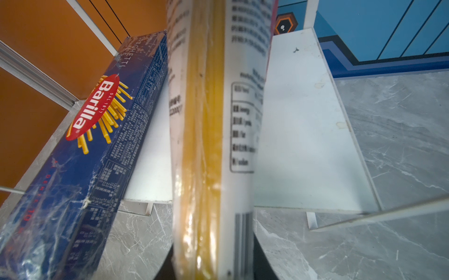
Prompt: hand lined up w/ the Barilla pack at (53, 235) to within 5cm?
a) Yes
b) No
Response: b

